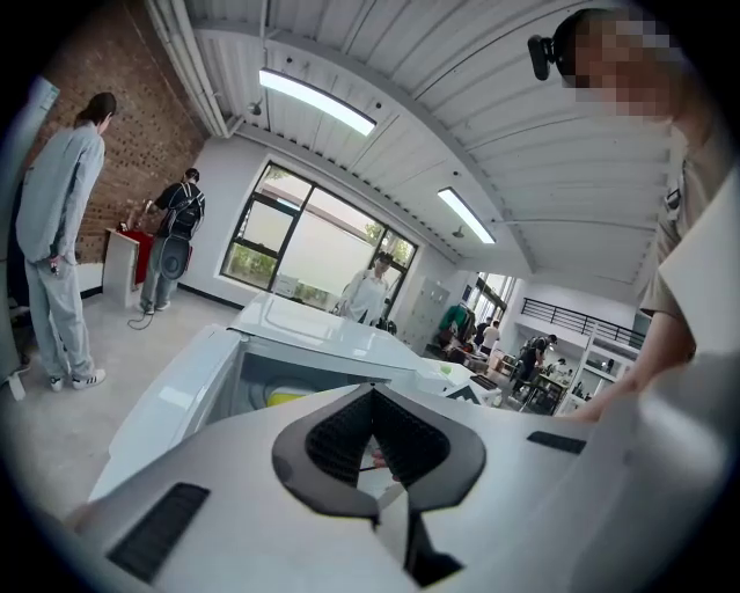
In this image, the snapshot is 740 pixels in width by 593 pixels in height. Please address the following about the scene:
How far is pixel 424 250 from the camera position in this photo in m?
3.965

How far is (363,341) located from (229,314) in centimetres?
292.7

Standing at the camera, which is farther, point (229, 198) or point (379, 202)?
point (379, 202)

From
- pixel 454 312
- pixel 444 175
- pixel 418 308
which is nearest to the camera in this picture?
pixel 444 175

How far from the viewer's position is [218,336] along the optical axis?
6.93 inches

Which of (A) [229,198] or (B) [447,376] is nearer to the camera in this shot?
(B) [447,376]

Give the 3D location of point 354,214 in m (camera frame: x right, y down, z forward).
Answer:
(-0.305, -1.661, 3.365)

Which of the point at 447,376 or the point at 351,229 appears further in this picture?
the point at 351,229

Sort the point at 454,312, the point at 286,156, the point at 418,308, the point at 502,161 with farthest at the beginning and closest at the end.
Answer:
the point at 454,312
the point at 418,308
the point at 286,156
the point at 502,161

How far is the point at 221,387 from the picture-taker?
0.511 feet

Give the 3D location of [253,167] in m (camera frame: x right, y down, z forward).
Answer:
(-1.975, -2.199, 2.253)

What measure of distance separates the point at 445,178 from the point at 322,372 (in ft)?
8.687

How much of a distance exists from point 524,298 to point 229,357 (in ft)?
24.769

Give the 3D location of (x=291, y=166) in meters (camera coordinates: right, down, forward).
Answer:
(-1.408, -2.346, 2.576)

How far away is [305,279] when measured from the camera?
3.266m

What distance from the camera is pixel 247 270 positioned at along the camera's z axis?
9.208 feet

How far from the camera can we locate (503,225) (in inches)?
78.59

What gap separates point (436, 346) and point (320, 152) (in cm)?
503.8

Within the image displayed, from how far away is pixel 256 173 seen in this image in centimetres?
229.8

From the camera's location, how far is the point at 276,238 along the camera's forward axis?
114.17 inches

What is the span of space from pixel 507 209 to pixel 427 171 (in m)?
1.210

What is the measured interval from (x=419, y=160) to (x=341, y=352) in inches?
100.18

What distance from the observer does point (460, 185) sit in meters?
1.995
